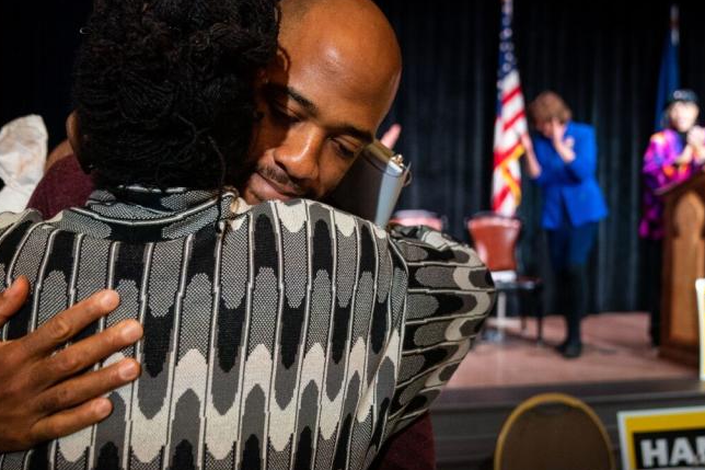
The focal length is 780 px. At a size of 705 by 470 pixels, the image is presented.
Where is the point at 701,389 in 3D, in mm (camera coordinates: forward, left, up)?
(3586, -1623, -718)

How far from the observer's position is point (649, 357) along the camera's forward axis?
497 cm

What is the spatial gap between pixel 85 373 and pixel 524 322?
6.01 m

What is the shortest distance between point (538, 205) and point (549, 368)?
3.52m

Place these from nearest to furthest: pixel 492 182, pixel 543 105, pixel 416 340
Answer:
pixel 416 340, pixel 543 105, pixel 492 182

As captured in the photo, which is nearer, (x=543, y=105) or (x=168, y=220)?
(x=168, y=220)

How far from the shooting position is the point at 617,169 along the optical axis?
325 inches

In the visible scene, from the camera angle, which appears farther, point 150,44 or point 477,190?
point 477,190

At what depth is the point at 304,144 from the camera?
1101 millimetres

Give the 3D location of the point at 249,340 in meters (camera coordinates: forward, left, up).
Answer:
(0.73, 0.10, -0.10)

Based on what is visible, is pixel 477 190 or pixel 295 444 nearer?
pixel 295 444

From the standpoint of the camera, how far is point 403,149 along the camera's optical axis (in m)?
7.57

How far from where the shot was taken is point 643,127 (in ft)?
27.4

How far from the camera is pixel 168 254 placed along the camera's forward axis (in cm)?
73

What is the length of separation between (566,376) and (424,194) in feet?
11.8

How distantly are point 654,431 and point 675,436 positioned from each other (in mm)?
103

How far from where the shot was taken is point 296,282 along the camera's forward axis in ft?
2.45

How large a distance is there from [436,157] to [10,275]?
7.00m

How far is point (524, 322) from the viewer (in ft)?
21.2

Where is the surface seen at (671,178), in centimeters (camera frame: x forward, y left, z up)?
(521, -214, 38)

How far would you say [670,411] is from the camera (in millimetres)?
2953

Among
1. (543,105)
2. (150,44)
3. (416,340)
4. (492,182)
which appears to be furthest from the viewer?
(492,182)

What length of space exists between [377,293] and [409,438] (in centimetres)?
34
